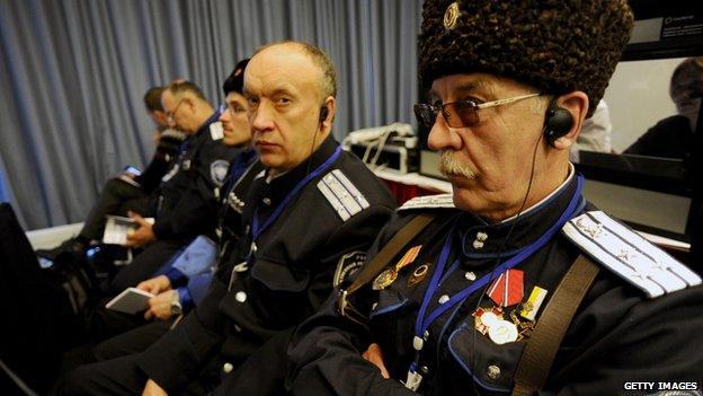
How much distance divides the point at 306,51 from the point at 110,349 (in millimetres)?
1277

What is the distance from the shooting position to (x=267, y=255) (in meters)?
1.09

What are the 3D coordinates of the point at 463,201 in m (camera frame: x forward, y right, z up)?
(0.71, 0.20, -0.01)

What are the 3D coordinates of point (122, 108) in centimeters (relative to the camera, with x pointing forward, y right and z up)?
(271, -161, 63)

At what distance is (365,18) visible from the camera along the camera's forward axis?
3.36 m

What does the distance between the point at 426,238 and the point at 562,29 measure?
0.47 m

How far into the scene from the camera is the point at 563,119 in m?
0.61

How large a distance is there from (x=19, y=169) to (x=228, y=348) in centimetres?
235

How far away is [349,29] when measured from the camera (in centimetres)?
330

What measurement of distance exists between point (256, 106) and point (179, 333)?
749 millimetres

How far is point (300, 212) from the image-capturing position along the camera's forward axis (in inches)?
44.0

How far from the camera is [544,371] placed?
57 centimetres

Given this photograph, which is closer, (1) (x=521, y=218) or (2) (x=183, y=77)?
(1) (x=521, y=218)

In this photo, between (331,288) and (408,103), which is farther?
(408,103)

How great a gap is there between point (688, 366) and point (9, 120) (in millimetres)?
3291

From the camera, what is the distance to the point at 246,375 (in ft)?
3.31

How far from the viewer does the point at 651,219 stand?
4.35 ft

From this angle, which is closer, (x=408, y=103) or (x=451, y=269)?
(x=451, y=269)

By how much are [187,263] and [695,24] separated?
2.07 meters

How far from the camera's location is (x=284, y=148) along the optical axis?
1.19m

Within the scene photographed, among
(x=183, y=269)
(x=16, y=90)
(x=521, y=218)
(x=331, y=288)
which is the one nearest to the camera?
(x=521, y=218)

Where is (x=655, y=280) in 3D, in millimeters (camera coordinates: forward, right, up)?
(551, 434, -118)

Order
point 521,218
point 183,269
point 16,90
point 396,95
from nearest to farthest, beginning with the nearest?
point 521,218 → point 183,269 → point 16,90 → point 396,95
